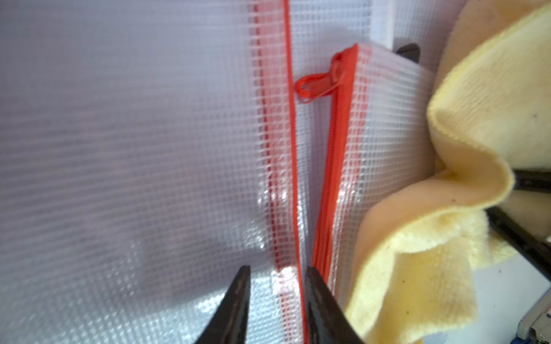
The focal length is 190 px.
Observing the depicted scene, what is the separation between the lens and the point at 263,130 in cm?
8.9

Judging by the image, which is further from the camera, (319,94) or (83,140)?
(319,94)

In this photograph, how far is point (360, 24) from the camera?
91 mm

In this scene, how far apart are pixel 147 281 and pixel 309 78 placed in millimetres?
113

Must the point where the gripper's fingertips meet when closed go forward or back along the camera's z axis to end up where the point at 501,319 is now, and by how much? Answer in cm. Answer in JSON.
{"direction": "forward", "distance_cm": 18.1}

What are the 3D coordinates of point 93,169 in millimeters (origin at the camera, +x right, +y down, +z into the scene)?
(-66, 0, 69)

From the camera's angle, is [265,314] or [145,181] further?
[265,314]

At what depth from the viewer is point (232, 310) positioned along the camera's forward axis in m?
0.068

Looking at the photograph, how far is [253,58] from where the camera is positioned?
0.260ft

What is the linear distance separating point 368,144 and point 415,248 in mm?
58

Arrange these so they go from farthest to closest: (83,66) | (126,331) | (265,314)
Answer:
(265,314)
(126,331)
(83,66)

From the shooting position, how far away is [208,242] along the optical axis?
3.60 inches

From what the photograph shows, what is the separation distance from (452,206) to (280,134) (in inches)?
3.57

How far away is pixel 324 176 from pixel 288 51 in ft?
0.195

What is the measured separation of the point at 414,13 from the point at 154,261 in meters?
0.169

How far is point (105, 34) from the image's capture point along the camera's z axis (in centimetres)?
6.2

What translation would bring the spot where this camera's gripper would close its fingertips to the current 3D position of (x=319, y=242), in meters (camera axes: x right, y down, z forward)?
(0.025, -0.012, 0.014)

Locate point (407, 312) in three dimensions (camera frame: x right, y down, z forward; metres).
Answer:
(0.081, 0.082, 0.117)

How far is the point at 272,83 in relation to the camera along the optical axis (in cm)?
8.5

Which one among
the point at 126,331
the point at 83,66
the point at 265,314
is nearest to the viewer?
the point at 83,66

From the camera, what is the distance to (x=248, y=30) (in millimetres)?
76

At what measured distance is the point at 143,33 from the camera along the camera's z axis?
0.066 m

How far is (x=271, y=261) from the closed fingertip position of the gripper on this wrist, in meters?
0.011

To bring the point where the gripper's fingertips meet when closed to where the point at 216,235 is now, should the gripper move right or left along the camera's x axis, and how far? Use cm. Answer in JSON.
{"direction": "left", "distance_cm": 2.8}

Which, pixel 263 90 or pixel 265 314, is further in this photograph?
pixel 265 314

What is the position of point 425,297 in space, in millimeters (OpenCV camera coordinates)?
(90, 72, 115)

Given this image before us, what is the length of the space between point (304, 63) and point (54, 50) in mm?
86
